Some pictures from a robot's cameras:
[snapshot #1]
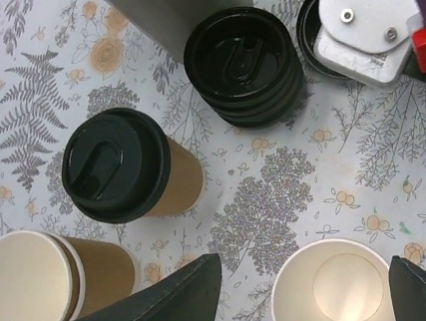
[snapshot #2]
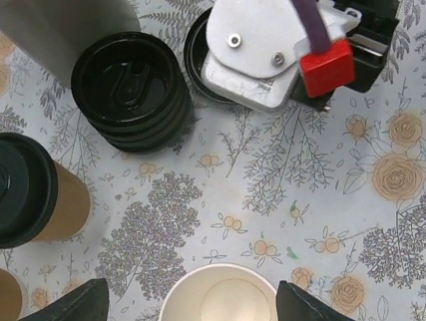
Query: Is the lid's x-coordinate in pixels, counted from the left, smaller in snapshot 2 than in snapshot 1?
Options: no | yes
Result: yes
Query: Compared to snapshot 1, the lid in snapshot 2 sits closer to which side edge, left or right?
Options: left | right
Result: left
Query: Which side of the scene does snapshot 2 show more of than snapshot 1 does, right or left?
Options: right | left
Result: right
